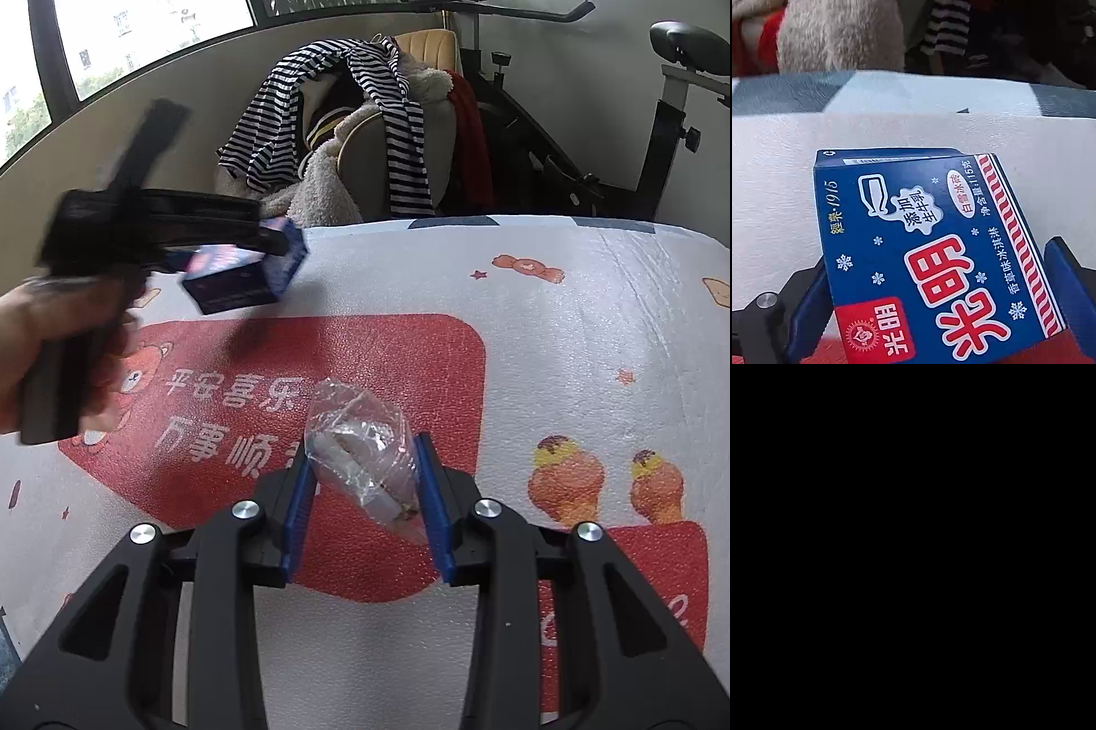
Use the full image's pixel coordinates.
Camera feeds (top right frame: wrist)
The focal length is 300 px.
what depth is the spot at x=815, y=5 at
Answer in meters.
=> Approximately 0.316 m.
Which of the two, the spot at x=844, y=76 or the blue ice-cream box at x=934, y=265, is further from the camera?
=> The spot at x=844, y=76 is the more distant one.
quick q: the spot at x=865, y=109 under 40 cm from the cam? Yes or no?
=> yes
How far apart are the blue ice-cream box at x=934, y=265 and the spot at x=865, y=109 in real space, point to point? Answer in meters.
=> Somewhere around 0.145 m.
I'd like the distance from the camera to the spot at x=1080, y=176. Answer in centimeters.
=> Somewhere near 18.9 cm.
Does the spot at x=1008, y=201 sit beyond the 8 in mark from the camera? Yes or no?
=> no
